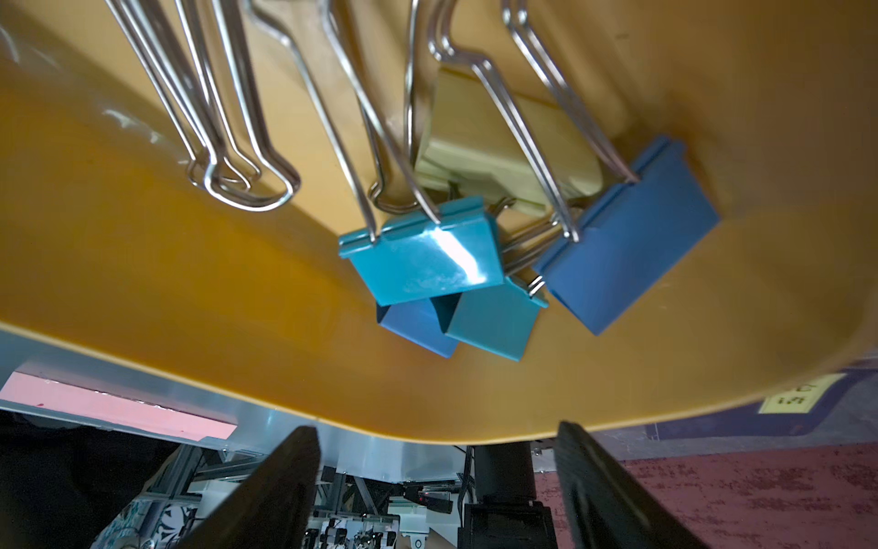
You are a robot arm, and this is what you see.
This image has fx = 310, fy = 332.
In this image, the box at (190, 309) sits on the gripper's left.
Measured in the wrist cam image, the box at (190, 309)'s vertical distance from the end effector's aim line is 2.8 cm up.
From where the picture was taken, the box at (190, 309) is about 10.7 cm away.
